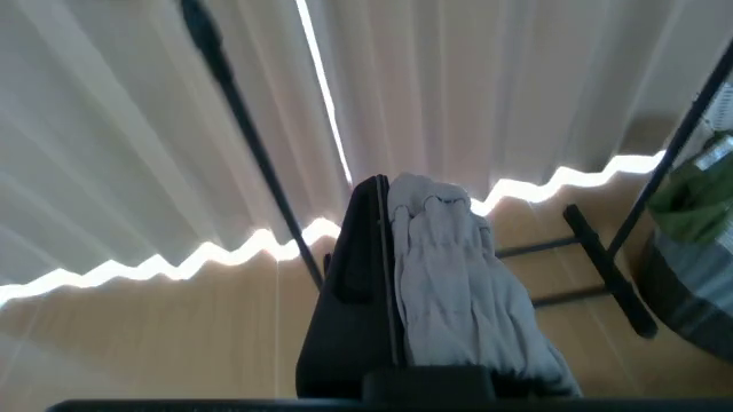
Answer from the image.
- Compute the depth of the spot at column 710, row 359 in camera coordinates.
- 31.3 inches or so.
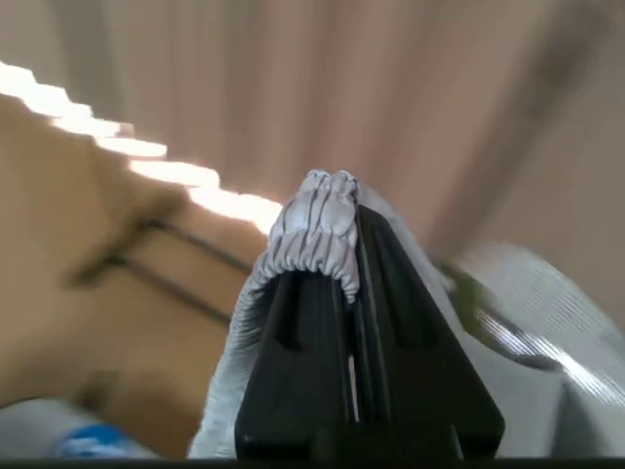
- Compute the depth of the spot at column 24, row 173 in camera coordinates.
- 44.8 inches or so.
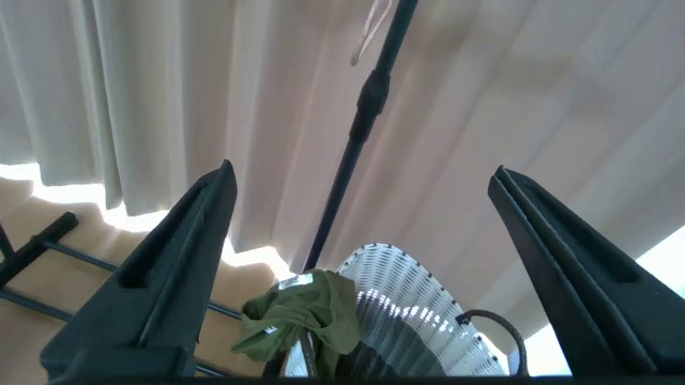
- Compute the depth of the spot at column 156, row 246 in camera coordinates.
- 4.9 inches or so.
